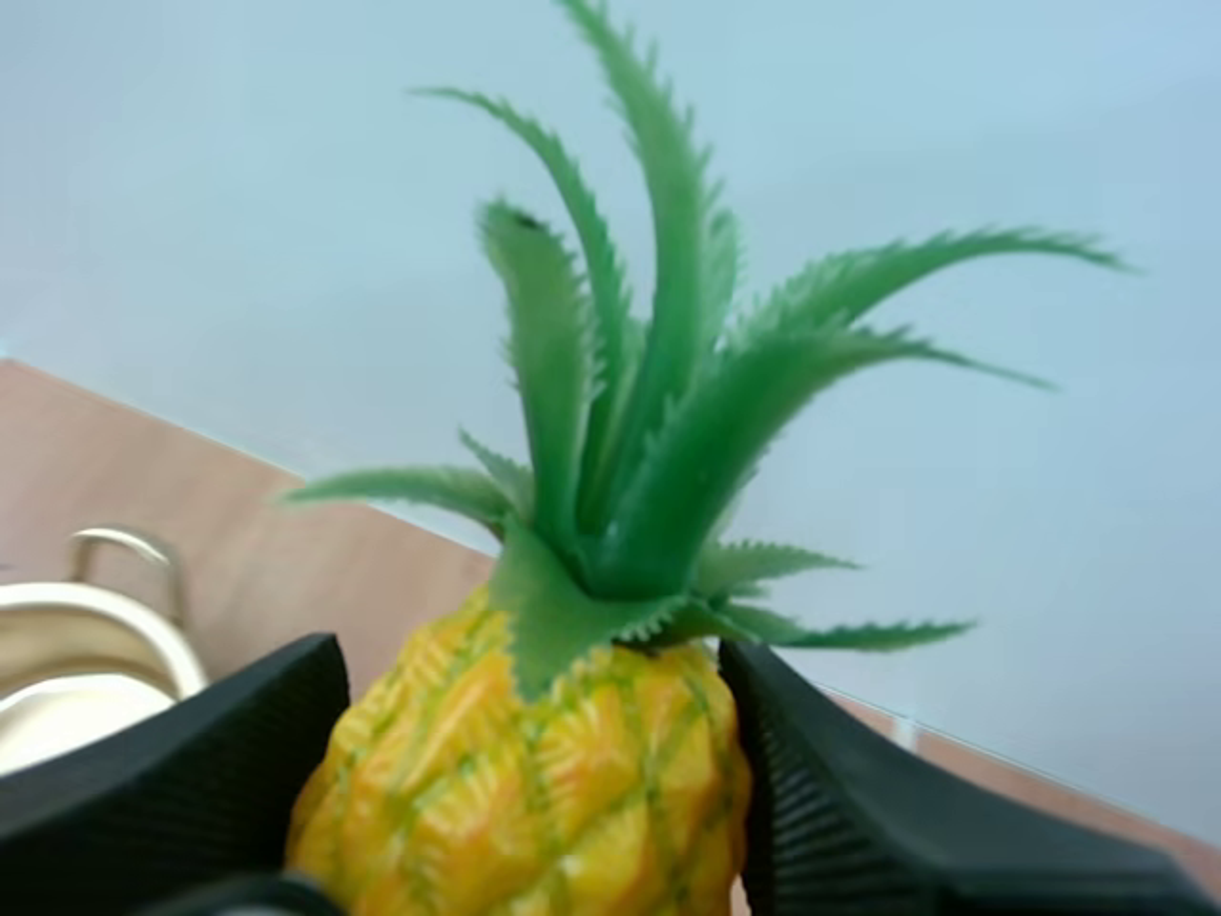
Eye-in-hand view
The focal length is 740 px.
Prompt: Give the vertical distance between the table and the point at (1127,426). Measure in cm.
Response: Approx. 26.1 centimeters.

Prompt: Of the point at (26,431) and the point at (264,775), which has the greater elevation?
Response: The point at (264,775).

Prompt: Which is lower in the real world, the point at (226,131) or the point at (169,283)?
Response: The point at (169,283).

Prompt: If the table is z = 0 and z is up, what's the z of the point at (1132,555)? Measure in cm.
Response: Approx. 20.6 centimeters.

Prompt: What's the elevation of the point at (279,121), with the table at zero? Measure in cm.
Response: Approx. 25.9 centimeters.

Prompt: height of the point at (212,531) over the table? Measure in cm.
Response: Approx. 0.0 centimeters.

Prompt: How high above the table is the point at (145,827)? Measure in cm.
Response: Approx. 32.8 centimeters.

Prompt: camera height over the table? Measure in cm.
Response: Approx. 41.5 centimeters.

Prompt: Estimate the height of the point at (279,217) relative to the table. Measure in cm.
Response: Approx. 21.5 centimeters.

